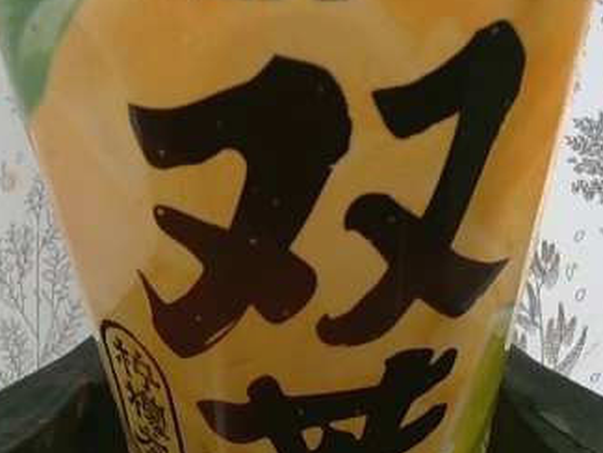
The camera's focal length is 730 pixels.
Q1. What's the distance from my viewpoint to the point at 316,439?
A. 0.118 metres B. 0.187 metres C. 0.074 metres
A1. C

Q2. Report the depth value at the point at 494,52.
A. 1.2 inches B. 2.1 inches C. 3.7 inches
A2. B

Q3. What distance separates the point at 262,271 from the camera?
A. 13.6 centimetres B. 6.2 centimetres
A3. B

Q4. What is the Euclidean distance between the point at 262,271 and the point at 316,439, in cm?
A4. 2.2 centimetres

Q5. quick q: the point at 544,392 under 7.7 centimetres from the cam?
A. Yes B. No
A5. B

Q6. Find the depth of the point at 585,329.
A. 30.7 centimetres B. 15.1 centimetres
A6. A

